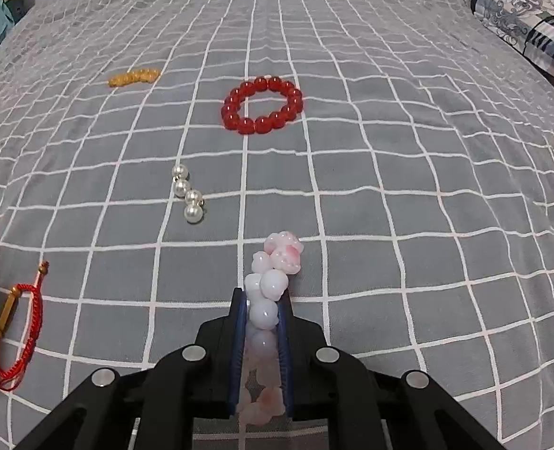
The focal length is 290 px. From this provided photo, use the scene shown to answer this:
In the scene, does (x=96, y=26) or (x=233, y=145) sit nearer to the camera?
(x=233, y=145)

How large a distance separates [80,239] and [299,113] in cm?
19.8

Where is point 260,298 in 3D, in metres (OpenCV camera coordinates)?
(-0.006, 0.030, 0.114)

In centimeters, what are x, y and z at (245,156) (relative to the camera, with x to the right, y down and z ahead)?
(-2.2, -5.0, 20.7)

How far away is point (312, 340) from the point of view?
83 millimetres

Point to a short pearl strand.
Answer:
(188, 193)

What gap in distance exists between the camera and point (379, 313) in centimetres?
15.2

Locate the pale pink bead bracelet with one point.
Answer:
[277,261]

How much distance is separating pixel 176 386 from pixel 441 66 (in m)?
0.43

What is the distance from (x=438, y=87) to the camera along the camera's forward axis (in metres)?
0.27

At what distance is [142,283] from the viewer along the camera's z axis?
155 millimetres

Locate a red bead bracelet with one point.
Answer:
(262, 105)

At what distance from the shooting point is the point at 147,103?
0.24 m

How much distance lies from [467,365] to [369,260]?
0.09 meters

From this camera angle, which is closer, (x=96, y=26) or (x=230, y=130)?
(x=230, y=130)

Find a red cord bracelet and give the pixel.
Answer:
[16,335]

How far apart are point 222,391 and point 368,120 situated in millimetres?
235

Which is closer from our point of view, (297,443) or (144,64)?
(297,443)

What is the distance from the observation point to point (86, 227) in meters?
0.17

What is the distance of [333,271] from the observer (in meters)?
0.17

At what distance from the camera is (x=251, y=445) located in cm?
11.0

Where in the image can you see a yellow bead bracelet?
[135,77]
